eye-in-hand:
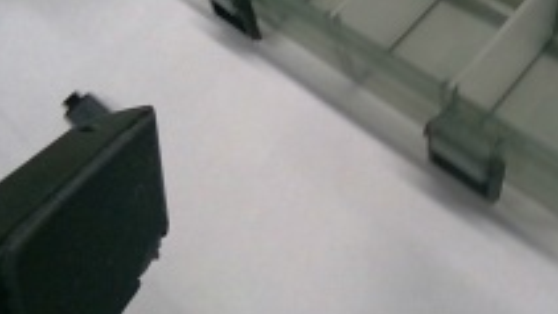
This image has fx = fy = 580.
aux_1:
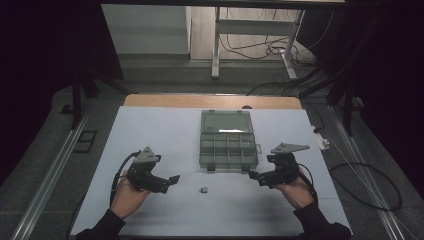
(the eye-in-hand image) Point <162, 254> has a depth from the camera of 218 mm.
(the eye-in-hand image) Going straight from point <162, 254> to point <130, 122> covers 135 mm.
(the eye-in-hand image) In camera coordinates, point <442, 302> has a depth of 179 mm.
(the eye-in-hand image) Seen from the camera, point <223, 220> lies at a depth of 217 mm.
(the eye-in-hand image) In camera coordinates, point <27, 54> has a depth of 289 mm.
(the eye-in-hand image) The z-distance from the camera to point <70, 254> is 74 mm.
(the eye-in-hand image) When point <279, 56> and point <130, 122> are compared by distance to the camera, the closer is point <130, 122>.
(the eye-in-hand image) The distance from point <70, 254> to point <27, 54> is 241 mm.
